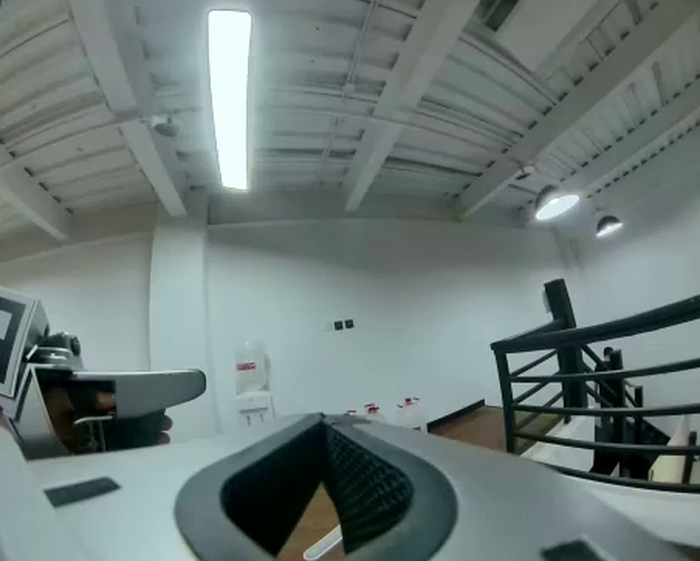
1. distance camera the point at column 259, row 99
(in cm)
149.4 centimetres, roughly.
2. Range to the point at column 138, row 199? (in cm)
Looks like 194.5 centimetres.
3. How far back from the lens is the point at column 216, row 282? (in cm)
About 209.3 centimetres from the camera.
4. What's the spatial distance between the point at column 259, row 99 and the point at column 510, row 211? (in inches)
Around 171.9 inches.
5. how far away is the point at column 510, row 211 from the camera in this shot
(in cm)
Around 390.6 centimetres.
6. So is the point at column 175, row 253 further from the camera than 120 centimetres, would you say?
yes
